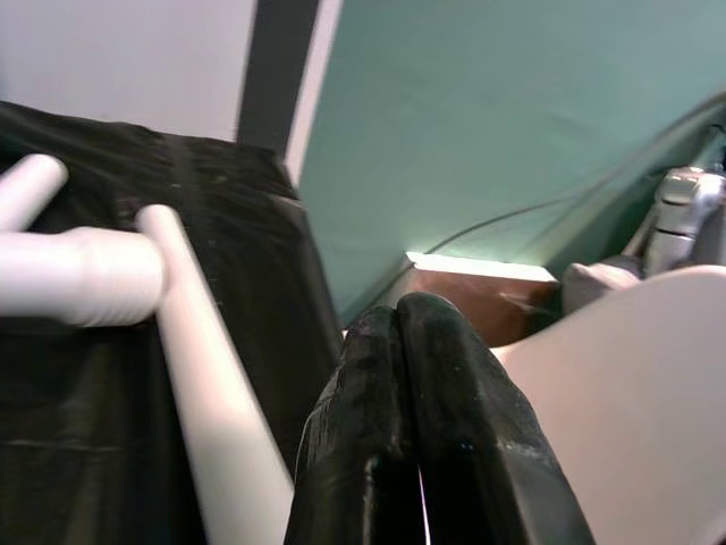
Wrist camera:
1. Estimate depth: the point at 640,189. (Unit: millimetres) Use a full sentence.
The point at 640,189 is at a depth of 843 millimetres.
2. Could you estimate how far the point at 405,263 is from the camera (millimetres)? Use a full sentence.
From the lens, the point at 405,263 is about 853 millimetres away.
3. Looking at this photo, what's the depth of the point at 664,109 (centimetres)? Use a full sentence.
In this image, the depth of the point at 664,109 is roughly 78.5 centimetres.
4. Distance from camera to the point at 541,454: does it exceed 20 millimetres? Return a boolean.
true
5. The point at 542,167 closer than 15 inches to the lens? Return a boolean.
false
